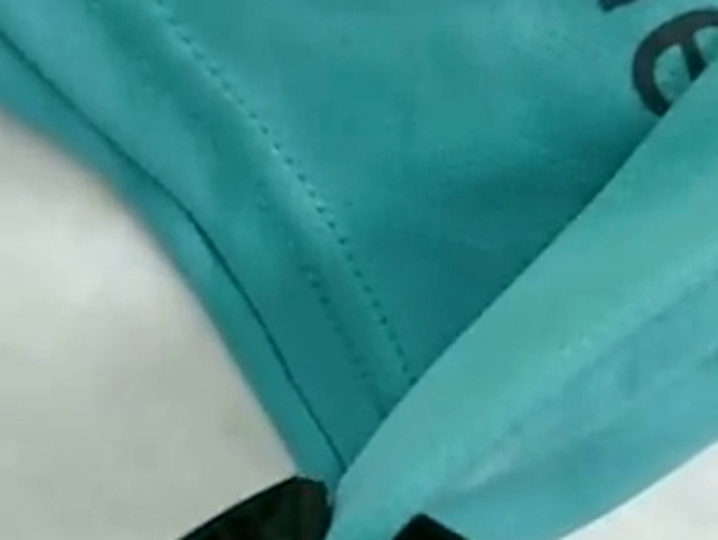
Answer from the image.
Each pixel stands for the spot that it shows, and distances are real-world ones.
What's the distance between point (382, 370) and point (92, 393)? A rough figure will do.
5 cm
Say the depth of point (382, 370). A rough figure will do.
15 cm
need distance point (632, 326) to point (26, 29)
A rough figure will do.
8 cm
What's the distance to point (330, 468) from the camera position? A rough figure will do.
15 cm
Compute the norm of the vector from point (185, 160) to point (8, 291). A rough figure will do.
4 cm
